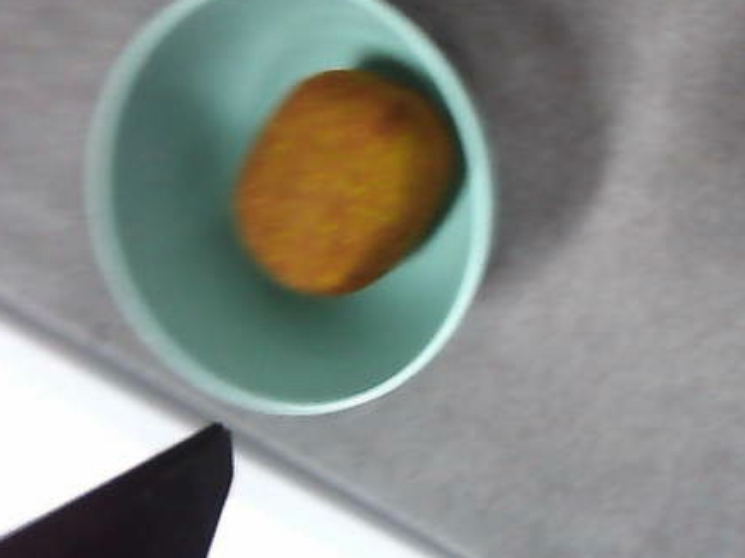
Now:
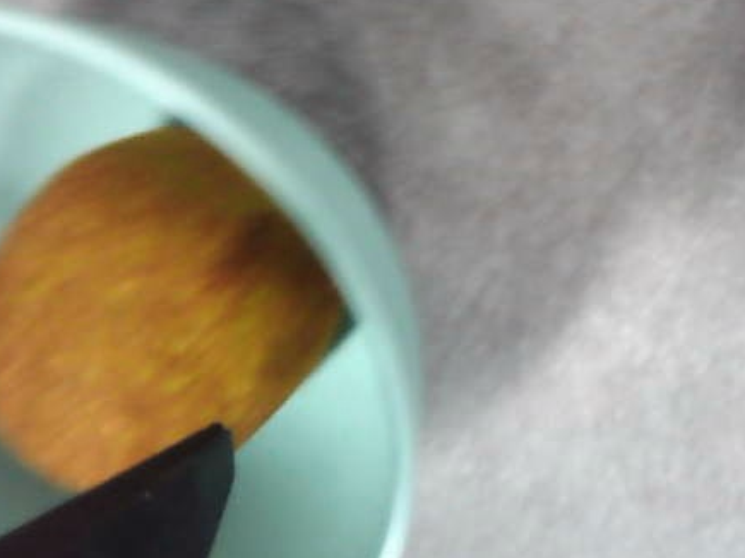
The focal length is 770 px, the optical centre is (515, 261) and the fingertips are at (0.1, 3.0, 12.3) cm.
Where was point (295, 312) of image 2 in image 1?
[425, 154]
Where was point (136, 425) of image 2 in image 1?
[331, 221]
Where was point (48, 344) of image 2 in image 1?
[285, 174]
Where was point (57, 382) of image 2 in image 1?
[287, 198]
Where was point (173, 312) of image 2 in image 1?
[356, 147]
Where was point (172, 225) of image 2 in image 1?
[358, 99]
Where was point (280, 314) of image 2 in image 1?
[416, 152]
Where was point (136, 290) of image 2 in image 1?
[337, 135]
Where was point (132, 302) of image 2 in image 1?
[334, 142]
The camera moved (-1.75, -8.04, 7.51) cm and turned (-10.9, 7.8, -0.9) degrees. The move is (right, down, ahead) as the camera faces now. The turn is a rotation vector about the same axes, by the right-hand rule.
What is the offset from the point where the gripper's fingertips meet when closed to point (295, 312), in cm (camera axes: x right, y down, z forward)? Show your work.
Same point in image 1: (425, 154)
Lens distortion: small
Without the rotation = (425, 154) rotated by (10.9, -7.8, 0.9) degrees = (312, -9)
Shift in y = -9 − 312 = -321 px
Pixels from centre = -9 − 261 = -270 px
Depth = (focal length × move down − pixels from centre × move ahead) ÷ shift = (770 × (-8.04) − (-270) × 7.51) ÷ (-321) = (-6190.8 − (-2027.7)) ÷ (-321) = -4163.1 ÷ (-321) = 13.0 cm
Right of the camera = (x − centre x) × depth ÷ focal length = (295 − 515) × 13.0 ÷ 770 = -3.7 cm
Down from the camera = (y − centre y) × depth ÷ focal length = (312 − 261) × 13.0 ÷ 770 = 0.9 cm
From the fingertips = (right, down, depth) − fingertips = (-3.7, 0.9, 13.0) − (0.1, 3.0, 12.3) = (-3.8, -2.1, 0.7) cm
Between the fingers? maybe
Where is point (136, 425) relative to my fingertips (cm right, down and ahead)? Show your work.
Same point in image 1: (331, 221)
Lens distortion: small
Without the rotation = (331, 221) rotated by (10.9, -7.8, 0.9) degrees = (210, 61)
Shift in y = 61 − 425 = -364 px
Pixels from centre = 61 − 261 = -200 px
Depth = (focal length × move down − pixels from centre × move ahead) ÷ shift = (770 × (-8.04) − (-200) × 7.51) ÷ (-364) = (-6190.8 − (-1502)) ÷ (-364) = -4688.8 ÷ (-364) = 12.9 cm
Right of the camera = (x − centre x) × depth ÷ focal length = (136 − 515) × 12.9 ÷ 770 = -6.3 cm
Down from the camera = (y − centre y) × depth ÷ focal length = (425 − 261) × 12.9 ÷ 770 = 2.7 cm
From the fingertips = (right, down, depth) − fingertips = (-6.3, 2.7, 12.9) − (0.1, 3.0, 12.3) = (-6.4, -0.3, 0.6) cm
Between the fingers? no
